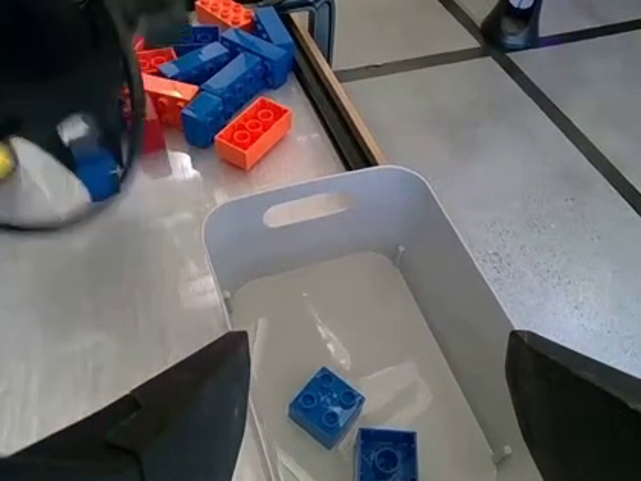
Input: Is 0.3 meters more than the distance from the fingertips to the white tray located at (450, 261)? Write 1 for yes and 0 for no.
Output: 1
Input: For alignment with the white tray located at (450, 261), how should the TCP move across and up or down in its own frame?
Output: 0.061 meters to the right, 0.038 meters down
